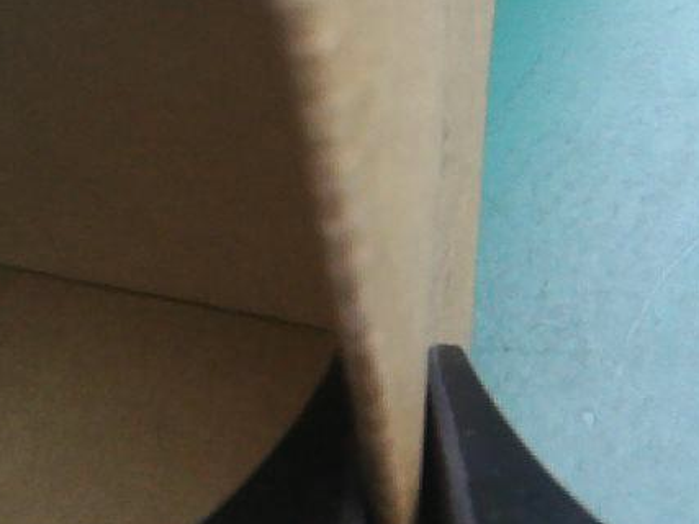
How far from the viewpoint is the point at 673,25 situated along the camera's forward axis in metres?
0.282

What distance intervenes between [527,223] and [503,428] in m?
0.165

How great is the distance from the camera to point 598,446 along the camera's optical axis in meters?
0.218

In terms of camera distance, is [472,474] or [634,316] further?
[634,316]

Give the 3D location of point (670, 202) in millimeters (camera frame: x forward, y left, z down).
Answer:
(249, -101, -19)

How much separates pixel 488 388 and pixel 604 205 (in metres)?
0.071

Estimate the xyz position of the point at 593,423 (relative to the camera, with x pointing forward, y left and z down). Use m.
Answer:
(0.221, -0.066, 0.043)

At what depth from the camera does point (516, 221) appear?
0.830 ft

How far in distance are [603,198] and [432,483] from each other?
181 mm

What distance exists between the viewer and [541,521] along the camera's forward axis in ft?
0.251

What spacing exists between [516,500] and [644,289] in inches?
6.79

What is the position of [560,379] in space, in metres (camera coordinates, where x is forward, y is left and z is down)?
(0.228, -0.059, 0.033)

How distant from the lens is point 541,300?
239mm

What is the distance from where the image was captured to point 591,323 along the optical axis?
0.768 ft

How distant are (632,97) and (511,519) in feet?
0.736

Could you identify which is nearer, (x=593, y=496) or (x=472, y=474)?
(x=472, y=474)

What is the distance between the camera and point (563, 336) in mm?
233

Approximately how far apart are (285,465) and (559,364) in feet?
0.516

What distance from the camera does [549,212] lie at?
253mm

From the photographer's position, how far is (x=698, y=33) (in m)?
0.279

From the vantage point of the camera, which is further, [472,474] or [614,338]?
[614,338]
